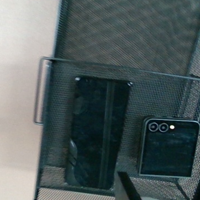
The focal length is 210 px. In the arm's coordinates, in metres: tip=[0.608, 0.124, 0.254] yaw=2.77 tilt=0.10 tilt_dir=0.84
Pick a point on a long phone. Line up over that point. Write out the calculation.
Long phone: pixel (98, 132)
Where the gripper would land: (62, 124)
Offset right in the image ≈ 0.047 m
Offset up in the image ≈ -0.008 m
Image right, in the arm's axes = (cos(yaw), sin(yaw)) = (cos(2.77), sin(2.77)) = (-0.932, 0.363)
Image up, in the arm's axes = (-sin(yaw), cos(yaw)) = (-0.363, -0.932)
Move = offset right × image right + offset up × image up = 0.047 × (-0.932, 0.363) + (-0.008) × (-0.363, -0.932) = (-0.041, 0.025) m
Goal = tip + move = (0.608, 0.124) + (-0.041, 0.025) = (0.567, 0.149) m
Length of the move = √((-0.041)² + 0.025²) = 0.048 m
Already lined up (within 0.02 m)? 0.048 ≥ 0.02, so no
